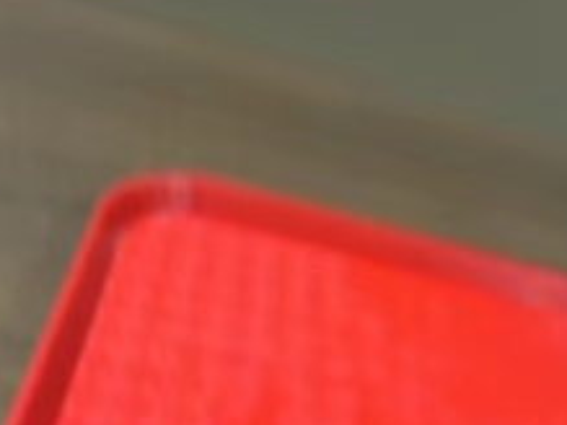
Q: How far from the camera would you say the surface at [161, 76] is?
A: The camera sees the surface at [161, 76] at a depth of 53.4 cm.
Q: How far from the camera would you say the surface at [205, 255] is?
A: The camera sees the surface at [205, 255] at a depth of 39.3 cm.
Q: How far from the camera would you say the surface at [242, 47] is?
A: The camera sees the surface at [242, 47] at a depth of 60.8 cm.
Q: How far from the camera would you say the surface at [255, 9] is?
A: The camera sees the surface at [255, 9] at a depth of 59.6 cm.
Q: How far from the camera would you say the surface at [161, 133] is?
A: The camera sees the surface at [161, 133] at a depth of 47.7 cm.
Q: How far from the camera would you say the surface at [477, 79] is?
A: The camera sees the surface at [477, 79] at a depth of 62.5 cm.
